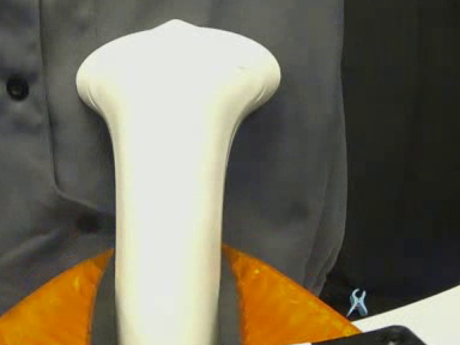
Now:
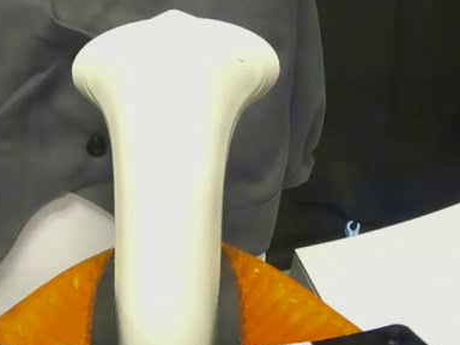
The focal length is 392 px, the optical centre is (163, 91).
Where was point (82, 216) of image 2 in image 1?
out of view
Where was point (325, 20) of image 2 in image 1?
[344, 99]
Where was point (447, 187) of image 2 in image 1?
[457, 264]
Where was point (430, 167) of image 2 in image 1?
[443, 242]
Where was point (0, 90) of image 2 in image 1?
[1, 244]
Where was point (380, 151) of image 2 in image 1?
[393, 228]
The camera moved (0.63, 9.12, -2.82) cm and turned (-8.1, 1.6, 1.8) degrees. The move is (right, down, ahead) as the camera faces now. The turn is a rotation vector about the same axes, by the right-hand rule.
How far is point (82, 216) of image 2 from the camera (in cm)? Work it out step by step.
In image 1: out of view, so can't triangulate
Depth by eye ≈ 31.0 cm
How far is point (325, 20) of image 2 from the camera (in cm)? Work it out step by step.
In image 1: (344, 99)
Lens distortion: too large to triangulate
Depth by eye ≈ 95.3 cm
